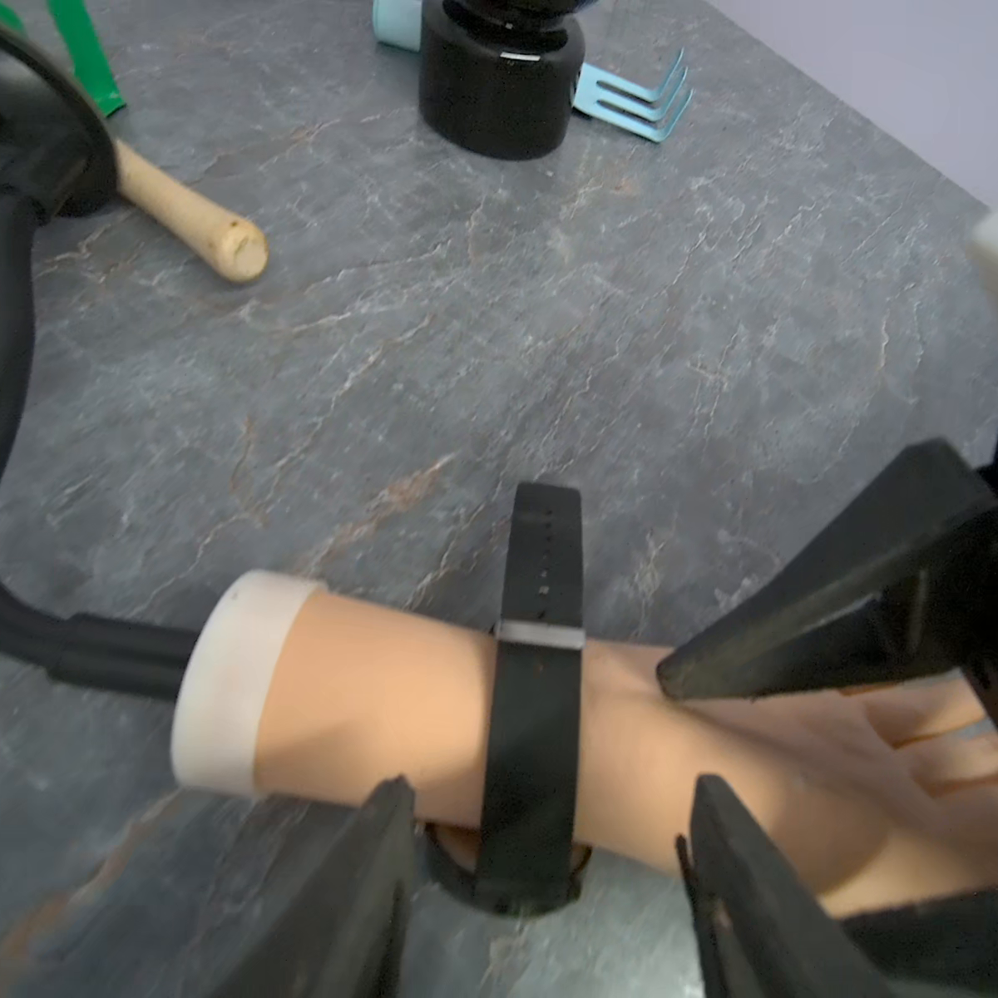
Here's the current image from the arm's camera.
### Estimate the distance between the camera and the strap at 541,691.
119mm or so.

